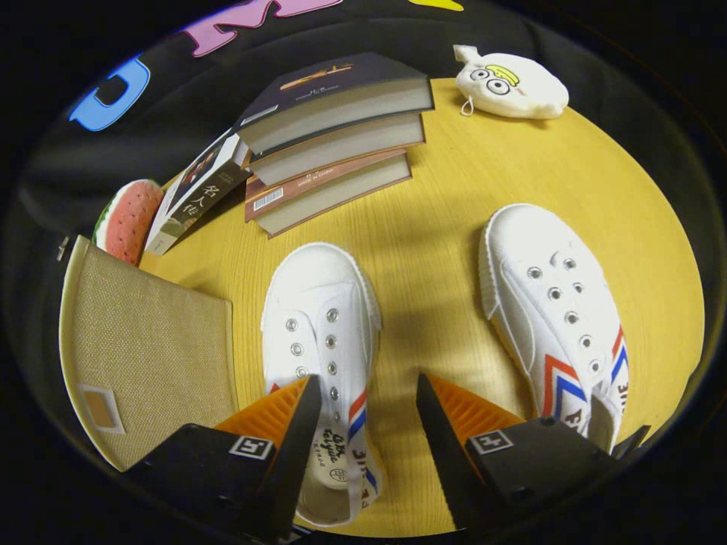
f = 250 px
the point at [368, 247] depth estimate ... 0.222 m
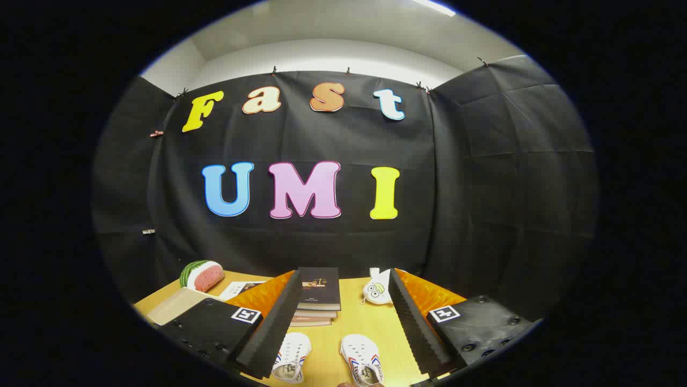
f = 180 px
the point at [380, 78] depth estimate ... 0.911 m
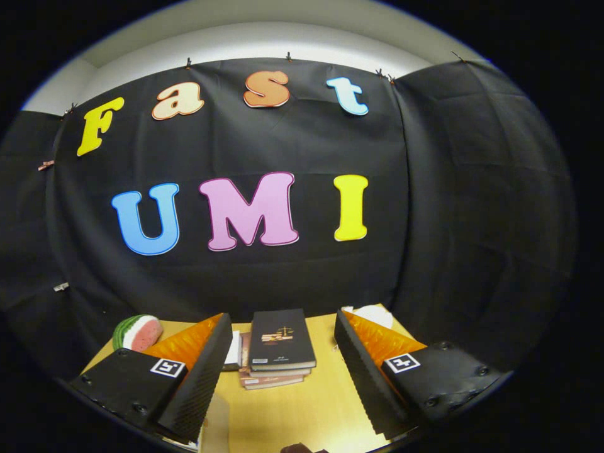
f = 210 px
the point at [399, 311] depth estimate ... 1.075 m
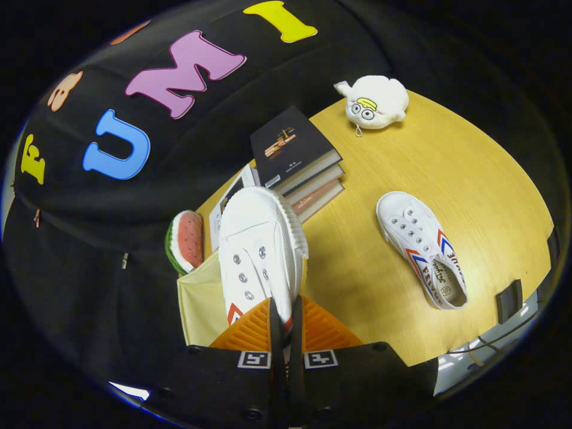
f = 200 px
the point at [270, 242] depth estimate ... 0.137 m
